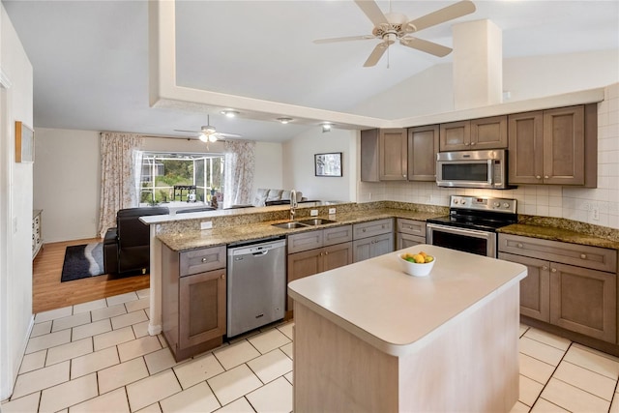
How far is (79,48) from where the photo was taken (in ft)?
10.9

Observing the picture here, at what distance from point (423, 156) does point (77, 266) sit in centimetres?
525

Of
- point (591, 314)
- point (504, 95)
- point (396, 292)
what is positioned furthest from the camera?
point (504, 95)

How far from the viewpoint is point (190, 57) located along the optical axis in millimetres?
3736

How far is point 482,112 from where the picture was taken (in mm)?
3297

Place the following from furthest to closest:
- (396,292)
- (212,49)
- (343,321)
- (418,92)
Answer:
1. (418,92)
2. (212,49)
3. (396,292)
4. (343,321)

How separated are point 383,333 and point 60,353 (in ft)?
8.97

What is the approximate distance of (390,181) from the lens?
4691 mm

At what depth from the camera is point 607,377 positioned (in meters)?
2.19

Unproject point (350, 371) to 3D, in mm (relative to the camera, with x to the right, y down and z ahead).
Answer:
(170, 684, 1275)

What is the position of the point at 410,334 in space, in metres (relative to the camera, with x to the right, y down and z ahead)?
(0.36, 0.46, 1.11)

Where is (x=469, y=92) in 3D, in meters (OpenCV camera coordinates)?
(1.79, -1.28, 3.44)

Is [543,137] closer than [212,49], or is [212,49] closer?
[543,137]

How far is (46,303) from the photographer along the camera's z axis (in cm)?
339

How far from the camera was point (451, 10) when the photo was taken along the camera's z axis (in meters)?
1.95

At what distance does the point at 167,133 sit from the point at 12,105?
534 centimetres

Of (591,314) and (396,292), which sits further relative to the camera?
(591,314)

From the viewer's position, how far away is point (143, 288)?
384 cm

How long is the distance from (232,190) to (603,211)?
7595mm

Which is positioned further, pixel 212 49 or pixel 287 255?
pixel 212 49

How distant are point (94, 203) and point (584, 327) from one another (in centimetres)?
819

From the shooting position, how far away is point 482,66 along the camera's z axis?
10.9 ft

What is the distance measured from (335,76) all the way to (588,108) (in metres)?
3.38
